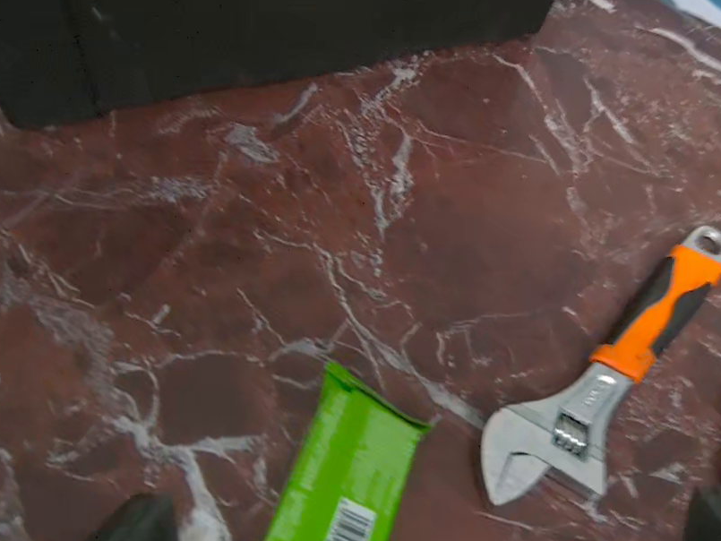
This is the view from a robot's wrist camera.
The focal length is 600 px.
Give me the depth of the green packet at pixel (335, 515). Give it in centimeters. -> The depth is 25.2 cm.
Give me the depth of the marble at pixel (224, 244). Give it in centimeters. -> The depth is 30.9 cm.
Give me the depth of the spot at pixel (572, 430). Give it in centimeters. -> The depth is 27.7 cm.
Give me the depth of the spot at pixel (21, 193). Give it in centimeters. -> The depth is 30.9 cm.
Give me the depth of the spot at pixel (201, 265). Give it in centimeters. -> The depth is 30.3 cm.
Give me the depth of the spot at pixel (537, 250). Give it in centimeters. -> The depth is 32.8 cm.
